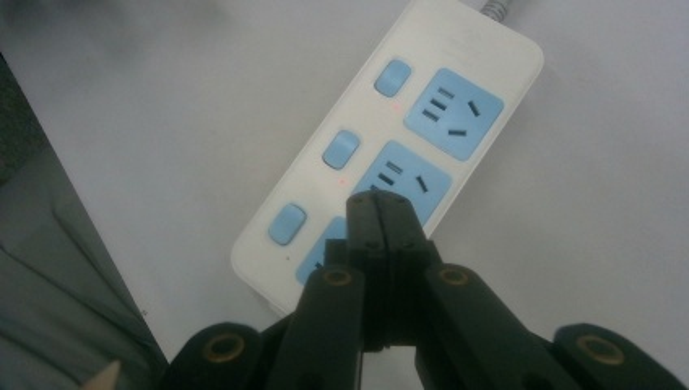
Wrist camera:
If a level laser beam moves upward across the image from its bottom, which of the blue switch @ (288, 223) or the white power strip does it cross first?
[A] the white power strip
[B] the blue switch
B
Which way would a fan aimed from the blue switch at the white power strip push the air, right or left as seen by the camera?
[A] right
[B] left
A
If the robot exchanged the positions of the white power strip and the blue switch, would the white power strip appear on the left or right of the blue switch?
[A] right
[B] left
B
